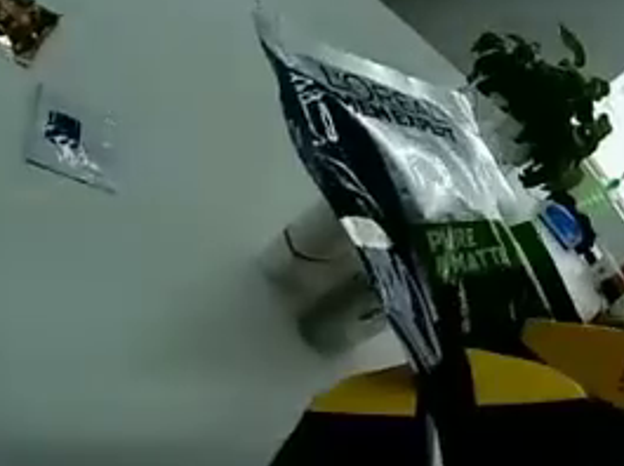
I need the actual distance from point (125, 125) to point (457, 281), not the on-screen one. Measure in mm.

264 mm or so.

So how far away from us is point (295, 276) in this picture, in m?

Approximately 0.347 m.

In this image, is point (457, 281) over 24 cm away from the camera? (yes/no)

No

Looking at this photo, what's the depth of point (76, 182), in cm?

Approximately 26.5 cm.

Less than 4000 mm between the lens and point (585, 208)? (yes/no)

Yes

